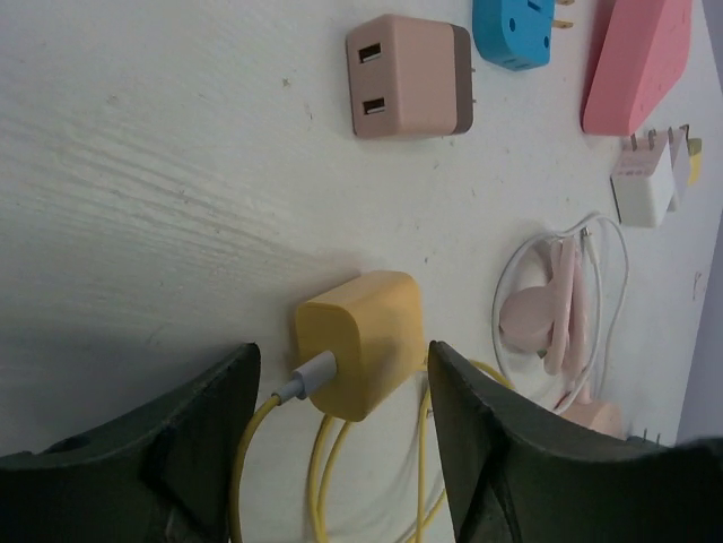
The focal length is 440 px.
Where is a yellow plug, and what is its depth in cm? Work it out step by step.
Position in the image: (365, 321)
Endpoints: (339, 287), (388, 394)
Apparent size = √((388 - 339)² + (394 - 287)²) = 118 px
Physical size ≈ 4.0 cm
Depth = focal length × physical size / apparent size = 440 × 4.0 / 118 = 14.9 cm
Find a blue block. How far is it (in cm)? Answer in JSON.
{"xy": [511, 28], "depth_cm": 21.2}
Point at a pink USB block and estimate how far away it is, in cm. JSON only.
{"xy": [644, 57], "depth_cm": 28.0}
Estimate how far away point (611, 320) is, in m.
0.402
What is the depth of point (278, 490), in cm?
16.5
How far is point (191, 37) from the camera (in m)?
0.126
